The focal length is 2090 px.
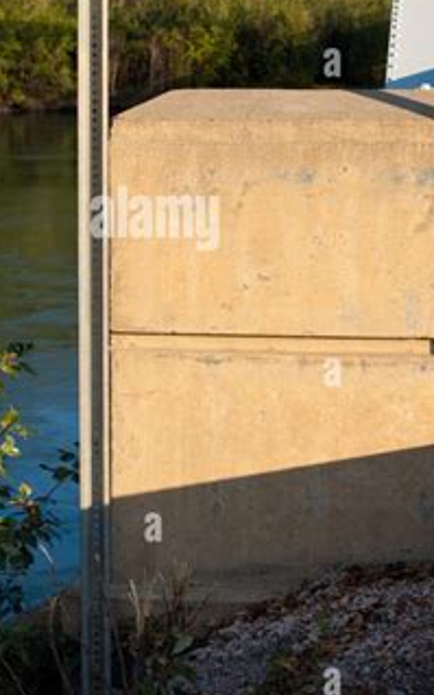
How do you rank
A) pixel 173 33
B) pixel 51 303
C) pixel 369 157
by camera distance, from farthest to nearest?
pixel 173 33
pixel 51 303
pixel 369 157

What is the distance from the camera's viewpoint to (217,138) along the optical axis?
22.1 feet

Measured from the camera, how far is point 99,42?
20.7 ft

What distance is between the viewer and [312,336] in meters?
6.83

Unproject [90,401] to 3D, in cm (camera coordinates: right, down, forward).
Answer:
(-41, 17, 669)

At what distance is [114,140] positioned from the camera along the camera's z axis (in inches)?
265

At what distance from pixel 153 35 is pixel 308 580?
237ft

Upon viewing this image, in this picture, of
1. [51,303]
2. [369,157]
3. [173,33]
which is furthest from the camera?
[173,33]

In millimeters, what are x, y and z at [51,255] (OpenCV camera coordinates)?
(-2276, -1257, 28590)

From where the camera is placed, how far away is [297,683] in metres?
6.15

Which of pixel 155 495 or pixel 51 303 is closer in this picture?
pixel 155 495

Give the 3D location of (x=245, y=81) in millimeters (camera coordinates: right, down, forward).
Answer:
(1068, -9988, 78140)

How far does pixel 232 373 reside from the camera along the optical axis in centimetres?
686

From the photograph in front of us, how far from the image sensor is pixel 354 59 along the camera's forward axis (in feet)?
260

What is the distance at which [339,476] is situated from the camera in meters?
6.89

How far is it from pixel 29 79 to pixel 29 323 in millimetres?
52669

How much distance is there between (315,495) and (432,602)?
0.61 m

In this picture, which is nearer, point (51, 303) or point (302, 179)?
point (302, 179)

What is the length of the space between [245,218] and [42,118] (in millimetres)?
62620

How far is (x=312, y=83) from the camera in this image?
77033mm

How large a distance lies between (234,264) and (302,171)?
0.38m

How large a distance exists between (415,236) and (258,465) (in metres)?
0.91

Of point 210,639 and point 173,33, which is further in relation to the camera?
point 173,33
